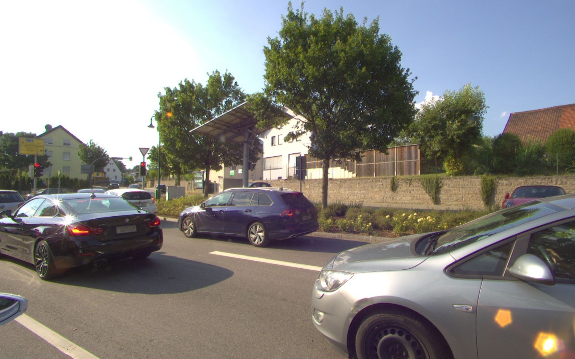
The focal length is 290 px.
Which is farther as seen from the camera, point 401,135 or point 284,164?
point 284,164

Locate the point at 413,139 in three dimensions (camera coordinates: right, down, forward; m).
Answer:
(11.43, -3.98, 26.78)

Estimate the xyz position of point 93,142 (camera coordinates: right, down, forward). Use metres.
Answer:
(-35.81, -7.57, 54.18)

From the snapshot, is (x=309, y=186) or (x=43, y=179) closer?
(x=309, y=186)

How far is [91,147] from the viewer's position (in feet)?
179

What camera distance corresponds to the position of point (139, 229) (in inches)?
211

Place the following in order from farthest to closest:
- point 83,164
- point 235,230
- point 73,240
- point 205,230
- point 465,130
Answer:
point 83,164, point 465,130, point 205,230, point 235,230, point 73,240

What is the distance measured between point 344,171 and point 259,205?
77.6ft

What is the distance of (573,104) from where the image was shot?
33245 millimetres

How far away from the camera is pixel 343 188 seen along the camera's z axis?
1069 inches

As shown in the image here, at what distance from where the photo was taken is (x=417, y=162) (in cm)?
2428

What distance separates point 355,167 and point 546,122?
74.7 feet

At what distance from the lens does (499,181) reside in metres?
18.2

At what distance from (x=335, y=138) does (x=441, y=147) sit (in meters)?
13.6

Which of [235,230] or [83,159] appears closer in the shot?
[235,230]

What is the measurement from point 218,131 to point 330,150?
694cm

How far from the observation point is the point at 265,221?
286 inches

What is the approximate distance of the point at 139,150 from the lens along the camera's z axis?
80.6 feet

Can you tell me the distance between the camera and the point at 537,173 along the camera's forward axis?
17955 millimetres

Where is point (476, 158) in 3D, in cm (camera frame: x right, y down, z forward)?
(1603, -215, 2497)

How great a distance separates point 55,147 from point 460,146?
69.6m

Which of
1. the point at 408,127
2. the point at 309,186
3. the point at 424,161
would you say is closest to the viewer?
the point at 408,127

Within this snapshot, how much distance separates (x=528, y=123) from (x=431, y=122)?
23460 mm
